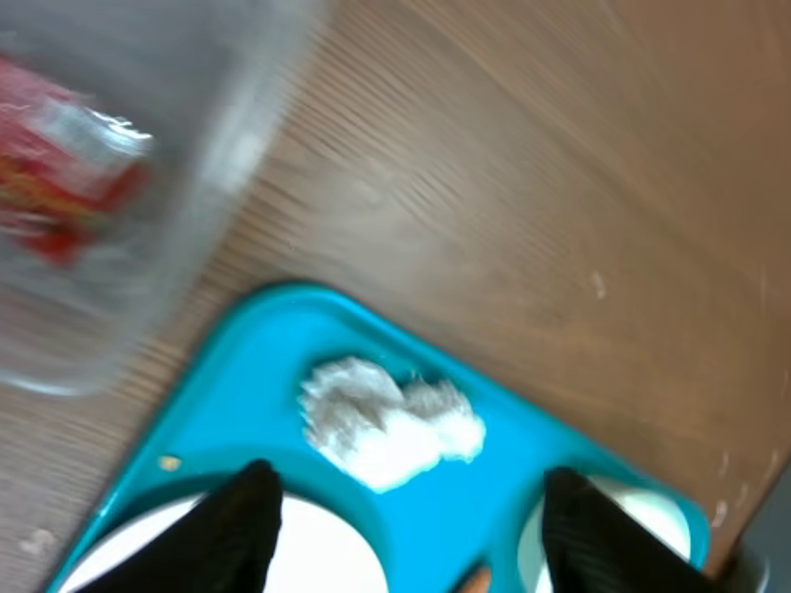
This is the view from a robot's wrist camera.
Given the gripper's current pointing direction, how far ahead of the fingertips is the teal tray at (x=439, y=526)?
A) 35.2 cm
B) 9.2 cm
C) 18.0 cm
C) 18.0 cm
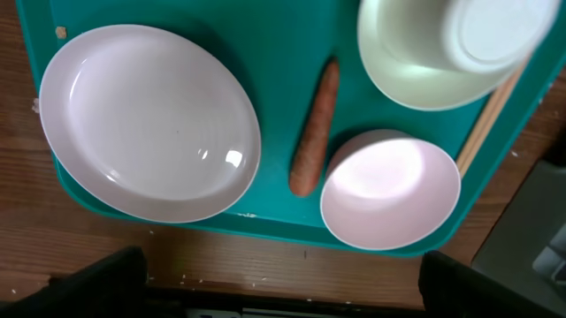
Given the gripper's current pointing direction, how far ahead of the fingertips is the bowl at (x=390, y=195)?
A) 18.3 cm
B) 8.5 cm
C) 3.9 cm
A) 18.3 cm
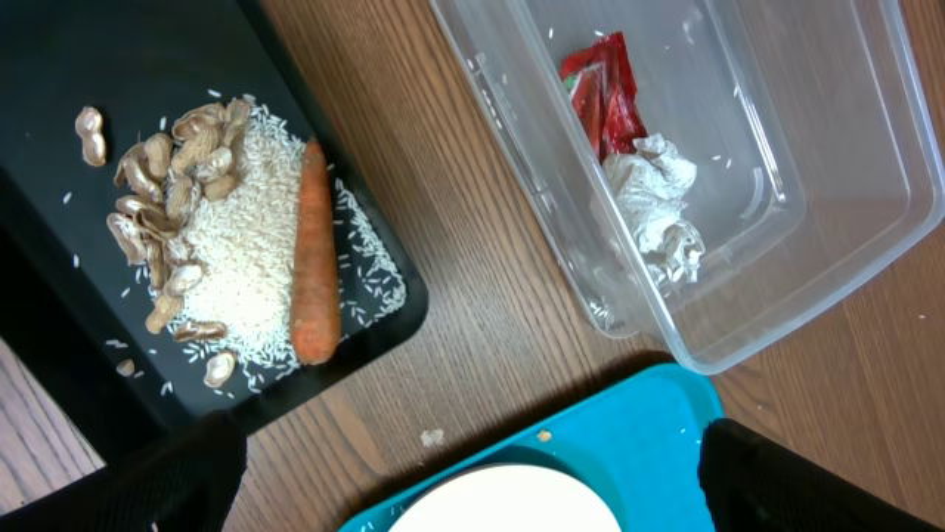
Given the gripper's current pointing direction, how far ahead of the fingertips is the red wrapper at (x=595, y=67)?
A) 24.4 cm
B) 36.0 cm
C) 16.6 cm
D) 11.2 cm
A) 24.4 cm
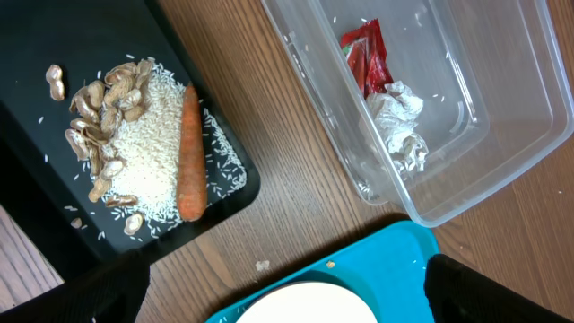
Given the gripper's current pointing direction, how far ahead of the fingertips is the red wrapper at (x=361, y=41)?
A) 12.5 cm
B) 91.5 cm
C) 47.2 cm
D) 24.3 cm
D) 24.3 cm
